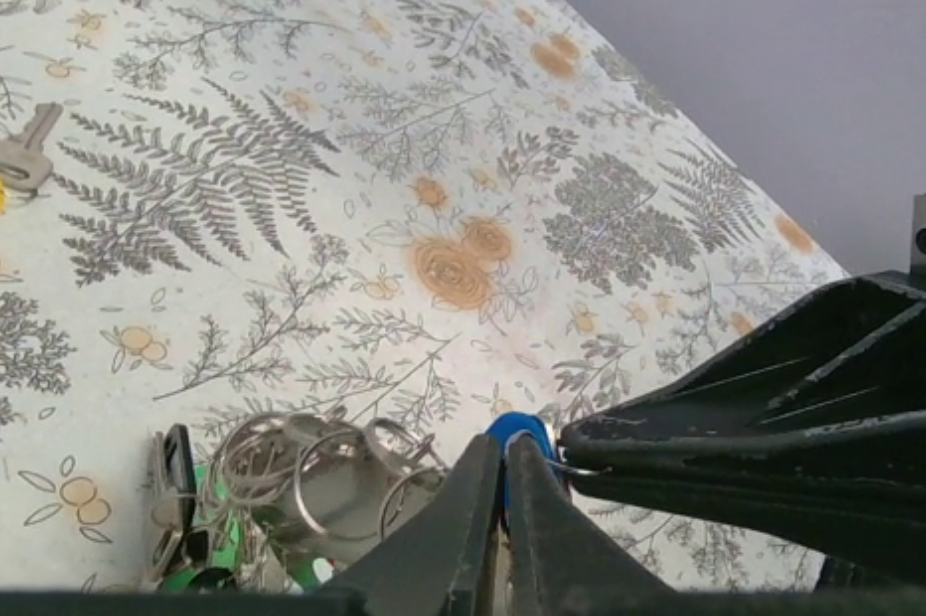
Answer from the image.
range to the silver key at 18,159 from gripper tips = 24 centimeters
